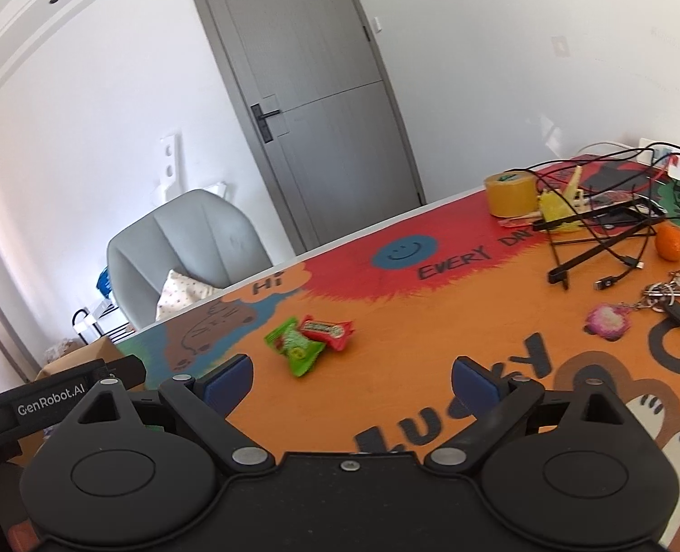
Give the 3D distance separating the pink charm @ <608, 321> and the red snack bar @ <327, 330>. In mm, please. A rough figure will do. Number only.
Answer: 268
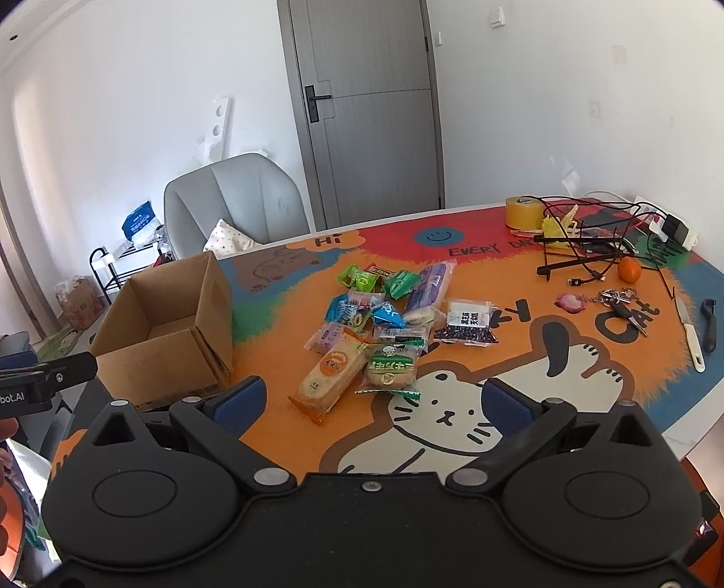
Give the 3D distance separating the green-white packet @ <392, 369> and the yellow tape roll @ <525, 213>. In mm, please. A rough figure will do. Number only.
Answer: 444
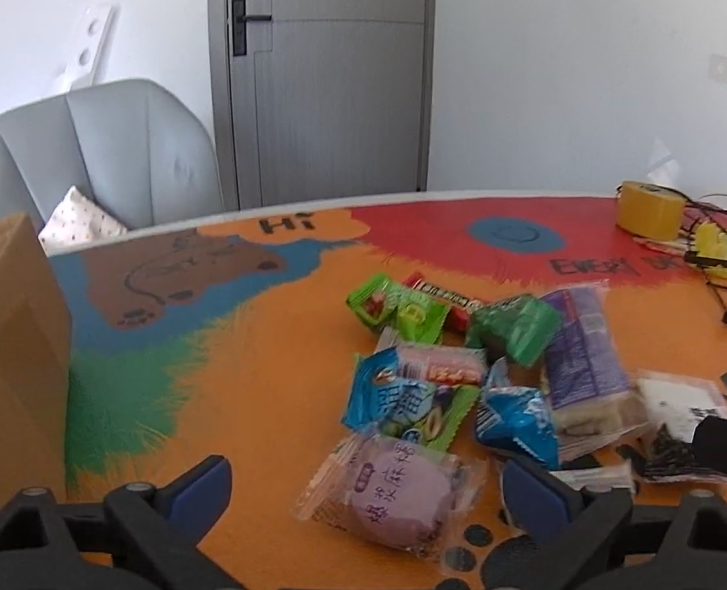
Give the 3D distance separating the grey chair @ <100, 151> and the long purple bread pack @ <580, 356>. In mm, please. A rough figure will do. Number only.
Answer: 857
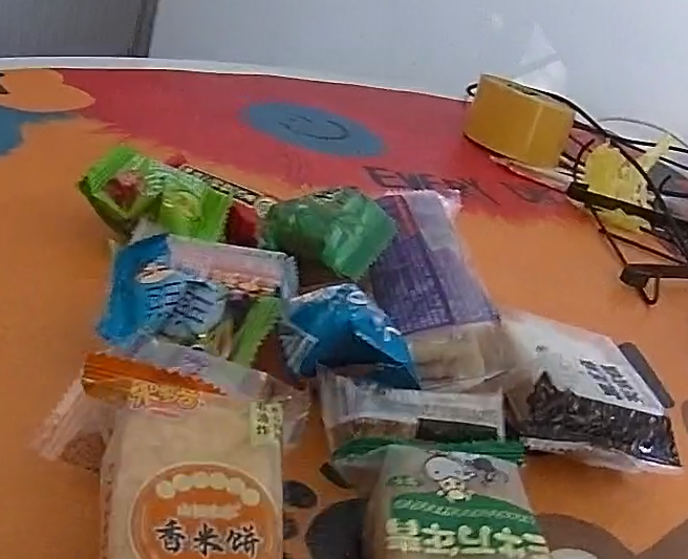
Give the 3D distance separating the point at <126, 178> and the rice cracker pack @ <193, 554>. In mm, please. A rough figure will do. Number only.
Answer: 195
